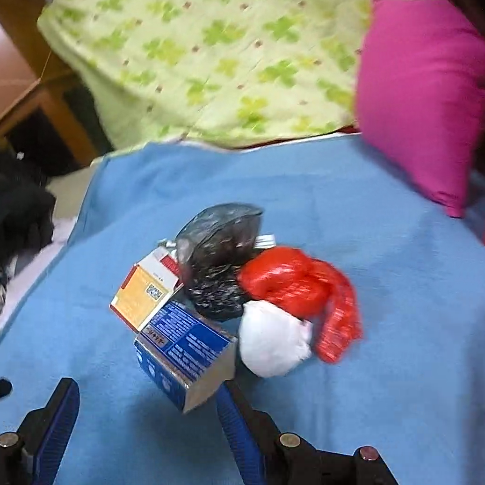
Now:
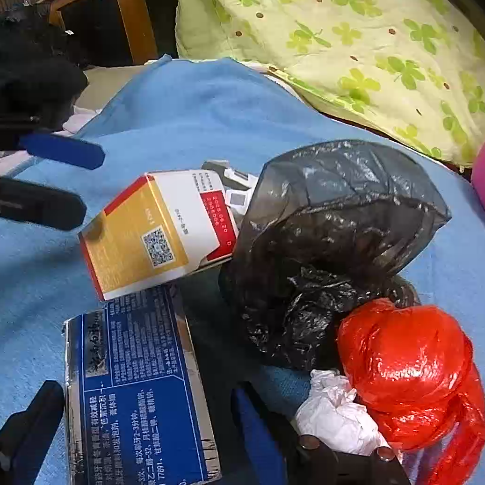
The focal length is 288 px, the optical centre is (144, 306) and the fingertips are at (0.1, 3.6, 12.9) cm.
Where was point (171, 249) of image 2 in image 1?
[160, 290]
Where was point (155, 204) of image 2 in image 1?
[144, 275]
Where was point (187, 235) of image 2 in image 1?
[163, 281]
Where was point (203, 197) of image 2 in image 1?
[162, 261]
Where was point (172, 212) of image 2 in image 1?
[152, 275]
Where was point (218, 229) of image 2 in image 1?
[174, 272]
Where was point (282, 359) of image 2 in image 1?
[225, 312]
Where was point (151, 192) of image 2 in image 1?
[140, 271]
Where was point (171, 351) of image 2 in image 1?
[188, 318]
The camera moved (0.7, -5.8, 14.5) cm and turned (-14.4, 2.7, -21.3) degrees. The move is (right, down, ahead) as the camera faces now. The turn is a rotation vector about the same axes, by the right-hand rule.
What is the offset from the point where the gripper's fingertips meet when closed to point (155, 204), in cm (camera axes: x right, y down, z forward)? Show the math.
In image 1: (144, 275)
Lens distortion: small
With the camera's turn undone = (144, 275) rotated by (14.4, -2.7, 21.3) degrees = (156, 200)
Parallax in y = 200 − 204 = -4 px, too small to triangulate
Estimated depth ≈ 11.1 cm
Right of the camera ≈ 0.4 cm
Down from the camera ≈ -4.1 cm
Offset = (right, down, depth) − fingertips = (0.4, -4.1, 11.1) − (0.1, 3.6, 12.9) = (0.3, -7.7, -1.8) cm
Between the fingers? no
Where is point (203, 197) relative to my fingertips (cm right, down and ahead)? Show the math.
In image 1: (162, 261)
Lens distortion: too large to triangulate
Estimated depth ≈ 11.7 cm
Right of the camera ≈ 2.6 cm
Down from the camera ≈ -4.7 cm
Offset = (right, down, depth) − fingertips = (2.6, -4.7, 11.7) − (0.1, 3.6, 12.9) = (2.5, -8.3, -1.2) cm
Between the fingers? no
